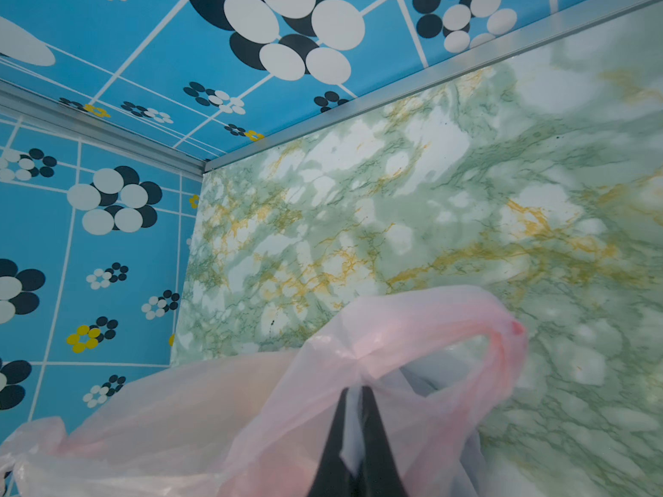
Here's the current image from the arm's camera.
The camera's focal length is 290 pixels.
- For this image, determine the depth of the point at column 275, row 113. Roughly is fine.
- Somewhere near 45 centimetres.
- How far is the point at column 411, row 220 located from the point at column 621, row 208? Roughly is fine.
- roughly 15 centimetres
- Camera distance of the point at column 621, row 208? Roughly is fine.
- About 17 centimetres.
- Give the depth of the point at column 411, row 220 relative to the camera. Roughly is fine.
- Looks like 27 centimetres.
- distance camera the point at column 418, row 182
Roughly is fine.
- I'd say 27 centimetres.
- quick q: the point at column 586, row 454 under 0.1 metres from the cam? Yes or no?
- No
